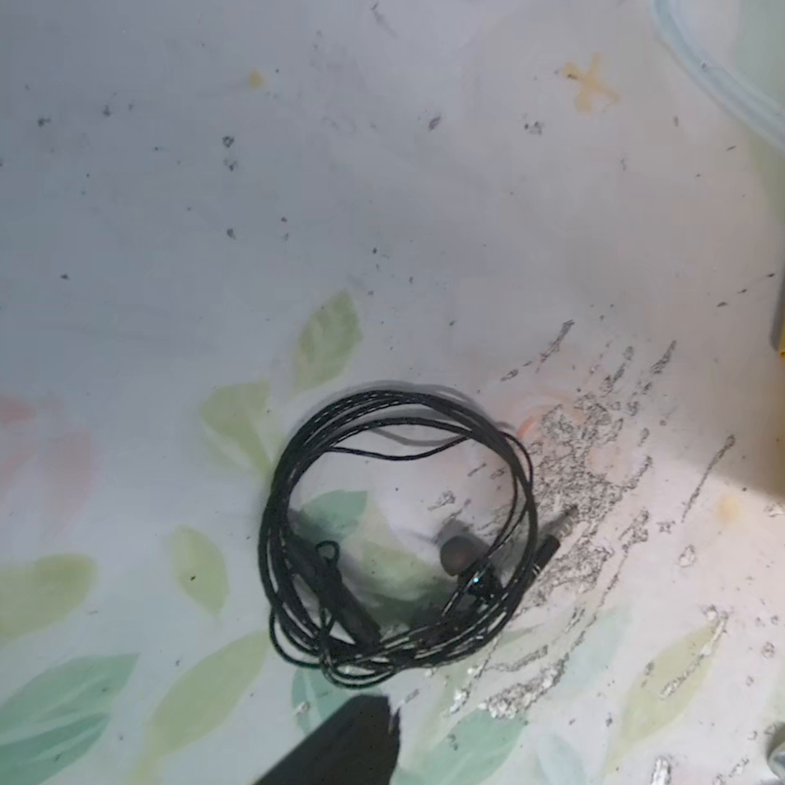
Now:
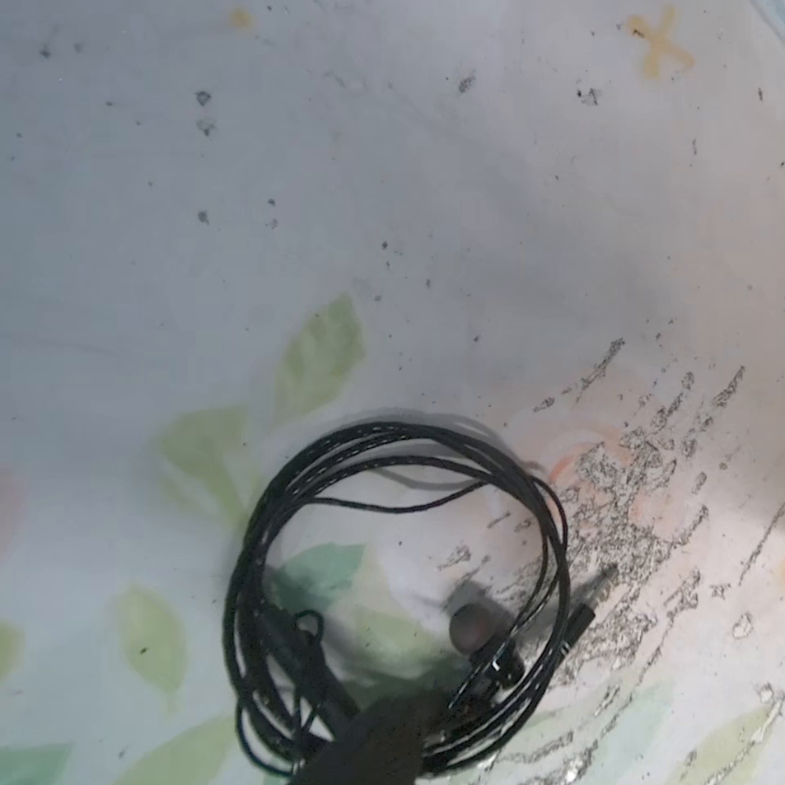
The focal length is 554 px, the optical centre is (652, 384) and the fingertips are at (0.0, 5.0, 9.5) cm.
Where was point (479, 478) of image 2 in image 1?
[460, 434]
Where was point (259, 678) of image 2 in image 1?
[288, 593]
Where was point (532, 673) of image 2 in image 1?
[508, 586]
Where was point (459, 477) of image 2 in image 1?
[443, 434]
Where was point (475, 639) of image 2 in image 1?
[461, 563]
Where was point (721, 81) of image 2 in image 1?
[643, 112]
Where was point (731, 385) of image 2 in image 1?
[666, 356]
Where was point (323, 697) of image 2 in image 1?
[341, 606]
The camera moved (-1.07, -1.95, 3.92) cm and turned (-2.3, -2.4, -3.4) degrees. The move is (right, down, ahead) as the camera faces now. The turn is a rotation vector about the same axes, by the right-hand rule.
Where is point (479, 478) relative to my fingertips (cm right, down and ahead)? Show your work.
Same point in image 1: (460, 434)
Lens distortion: small
With the camera's turn undone = (460, 434) rotated by (2.3, 2.4, 3.4) degrees = (484, 401)
Disparity in y = 401 - 478 = -77 px
Pixels from centre = 401 - 384 = 17 px
Depth = (focal length · move down - pixels from centre · move ahead) / disparity = (554 · (-1.95) - 17 · 3.92) / (-77) = (-1080.3 - 66.64) / (-77) = -1146.94 / (-77) = 14.9 cm
Right of the camera ≈ -4.6 cm
Down from the camera ≈ 2.3 cm
From the fingertips = (right, down, depth) - fingertips = (-4.6, 2.3, 14.9) - (0.0, 5.0, 9.5) = (-4.6, -2.7, 5.4) cm
Between the fingers? no
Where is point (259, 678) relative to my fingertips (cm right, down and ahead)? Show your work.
Same point in image 1: (288, 593)
Lens distortion: small
With the camera's turn undone = (288, 593) rotated by (2.3, 2.4, 3.4) degrees = (314, 543)
Disparity in y = 543 - 678 = -135 px
Pixels from centre = 543 - 384 = 159 px
Depth = (focal length · move down - pixels from centre · move ahead) / disparity = (554 · (-1.95) - 159 · 3.92) / (-135) = (-1080.3 - 623.28) / (-135) = -1703.58 / (-135) = 12.6 cm
Right of the camera ≈ -8.9 cm
Down from the camera ≈ 6.2 cm
From the fingertips = (right, down, depth) - fingertips = (-8.9, 6.2, 12.6) - (0.0, 5.0, 9.5) = (-8.9, 1.2, 3.1) cm
Between the fingers? no
